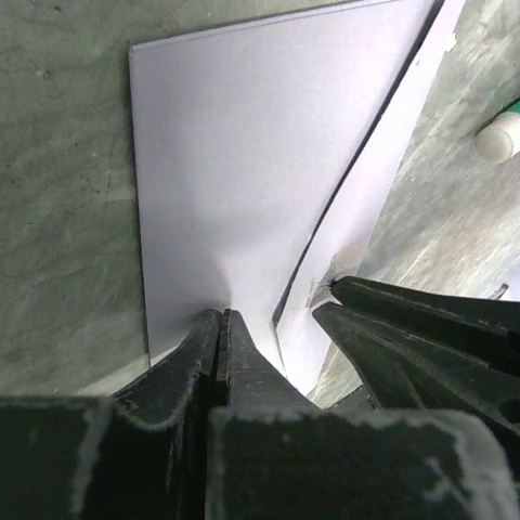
Hey, is the hand aimed at the envelope at 238,163 to within about 1.1 in? Write 1 for yes and 0 for no. -> 0
Tell me how far into the scene the envelope at 238,163 sits, measured from the camera. Report lengths in inches. -> approximately 4.5 in
